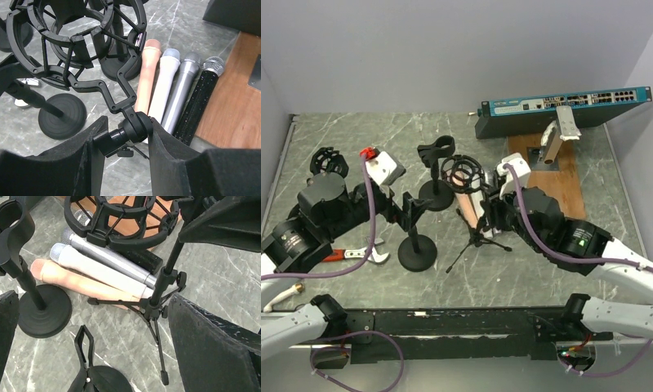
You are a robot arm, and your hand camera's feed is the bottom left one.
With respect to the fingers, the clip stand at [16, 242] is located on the left.
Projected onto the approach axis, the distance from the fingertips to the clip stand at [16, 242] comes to 14.7 cm.
